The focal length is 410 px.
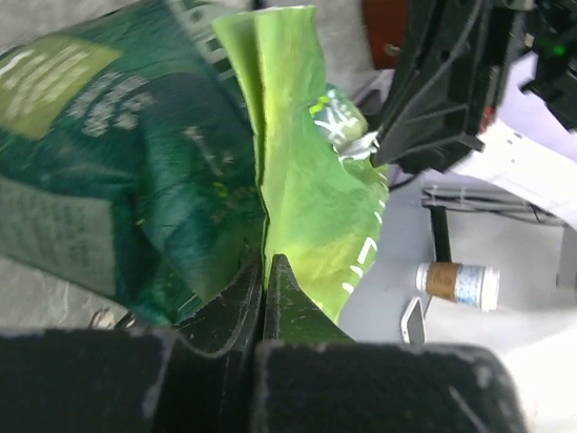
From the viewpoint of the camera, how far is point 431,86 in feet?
0.864

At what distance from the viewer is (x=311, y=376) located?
0.032m

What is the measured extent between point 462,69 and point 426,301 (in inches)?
28.85

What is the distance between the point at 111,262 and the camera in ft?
0.487

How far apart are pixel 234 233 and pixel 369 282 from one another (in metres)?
0.512

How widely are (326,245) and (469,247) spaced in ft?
3.030

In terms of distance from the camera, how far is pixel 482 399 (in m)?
0.031

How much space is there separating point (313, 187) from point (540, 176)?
1.212 ft

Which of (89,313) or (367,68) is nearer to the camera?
(89,313)

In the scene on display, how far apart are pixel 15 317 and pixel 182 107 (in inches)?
6.05

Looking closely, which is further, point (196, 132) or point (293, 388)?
point (196, 132)

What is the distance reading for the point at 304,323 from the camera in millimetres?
83

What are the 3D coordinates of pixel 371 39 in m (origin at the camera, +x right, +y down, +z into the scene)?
(0.113, -0.240, 0.553)

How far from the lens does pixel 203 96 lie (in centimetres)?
16.6

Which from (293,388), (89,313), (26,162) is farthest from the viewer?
(89,313)

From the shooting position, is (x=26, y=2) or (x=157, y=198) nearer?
(x=157, y=198)

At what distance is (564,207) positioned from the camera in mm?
454

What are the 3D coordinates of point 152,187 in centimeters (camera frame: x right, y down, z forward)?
(-4.7, -1.0, 14.3)

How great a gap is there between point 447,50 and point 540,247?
81.6 centimetres

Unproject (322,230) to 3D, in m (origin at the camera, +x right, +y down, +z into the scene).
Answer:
(0.014, 0.006, 0.172)

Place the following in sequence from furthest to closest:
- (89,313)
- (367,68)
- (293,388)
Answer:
(367,68), (89,313), (293,388)

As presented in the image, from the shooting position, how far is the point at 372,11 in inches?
20.83

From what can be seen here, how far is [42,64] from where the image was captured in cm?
17.2
